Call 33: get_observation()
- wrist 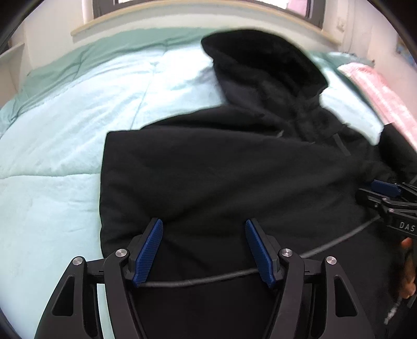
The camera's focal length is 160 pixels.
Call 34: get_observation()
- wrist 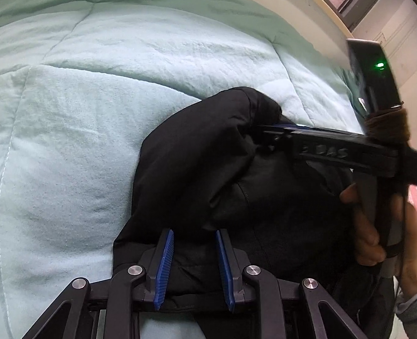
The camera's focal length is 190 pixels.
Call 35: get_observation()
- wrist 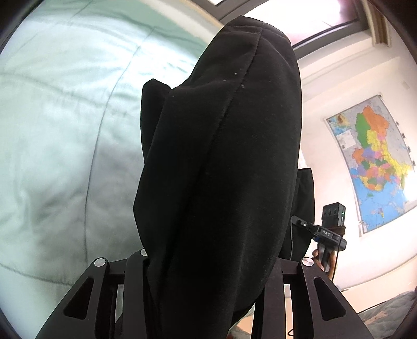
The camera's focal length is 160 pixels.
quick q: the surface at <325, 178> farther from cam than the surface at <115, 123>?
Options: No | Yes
Yes
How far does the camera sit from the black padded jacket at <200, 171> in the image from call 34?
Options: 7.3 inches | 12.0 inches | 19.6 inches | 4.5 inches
4.5 inches
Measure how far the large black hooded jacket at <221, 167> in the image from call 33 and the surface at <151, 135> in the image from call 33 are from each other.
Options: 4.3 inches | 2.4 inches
2.4 inches
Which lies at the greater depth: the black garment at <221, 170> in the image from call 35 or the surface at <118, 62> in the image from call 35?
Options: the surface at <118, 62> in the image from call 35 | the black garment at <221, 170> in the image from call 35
the surface at <118, 62> in the image from call 35
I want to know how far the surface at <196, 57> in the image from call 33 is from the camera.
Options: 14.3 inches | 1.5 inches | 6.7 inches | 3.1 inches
14.3 inches
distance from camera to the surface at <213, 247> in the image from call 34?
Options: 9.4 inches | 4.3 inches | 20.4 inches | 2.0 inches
4.3 inches
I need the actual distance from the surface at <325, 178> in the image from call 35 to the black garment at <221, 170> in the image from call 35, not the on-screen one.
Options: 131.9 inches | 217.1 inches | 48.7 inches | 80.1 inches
48.7 inches
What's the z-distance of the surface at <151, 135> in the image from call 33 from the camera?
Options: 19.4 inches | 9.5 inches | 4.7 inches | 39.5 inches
4.7 inches
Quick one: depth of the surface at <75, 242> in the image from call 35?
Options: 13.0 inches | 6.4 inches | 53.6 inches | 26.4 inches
6.4 inches
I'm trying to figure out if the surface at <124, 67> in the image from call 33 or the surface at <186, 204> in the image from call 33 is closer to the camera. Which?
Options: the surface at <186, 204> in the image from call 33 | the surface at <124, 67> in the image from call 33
the surface at <186, 204> in the image from call 33
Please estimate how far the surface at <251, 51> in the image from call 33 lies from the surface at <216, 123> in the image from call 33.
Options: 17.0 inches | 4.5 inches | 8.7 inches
8.7 inches
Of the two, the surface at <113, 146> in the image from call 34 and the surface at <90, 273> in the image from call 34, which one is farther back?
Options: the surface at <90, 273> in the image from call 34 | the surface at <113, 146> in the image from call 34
the surface at <113, 146> in the image from call 34
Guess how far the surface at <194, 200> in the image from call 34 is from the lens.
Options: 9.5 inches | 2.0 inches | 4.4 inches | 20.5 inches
4.4 inches
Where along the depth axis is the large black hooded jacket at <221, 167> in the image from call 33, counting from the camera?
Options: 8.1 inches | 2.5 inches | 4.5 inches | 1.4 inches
4.5 inches
